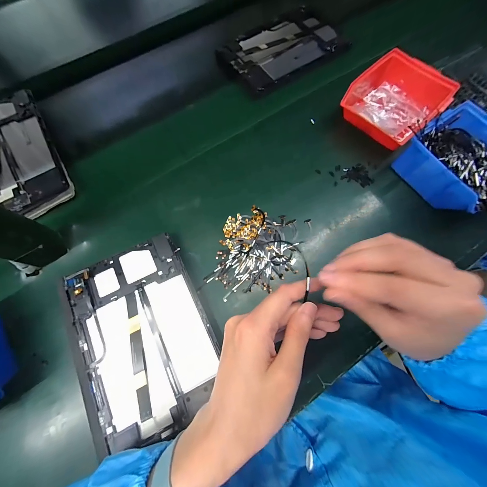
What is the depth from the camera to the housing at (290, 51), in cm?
45.9
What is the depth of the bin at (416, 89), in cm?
37.7
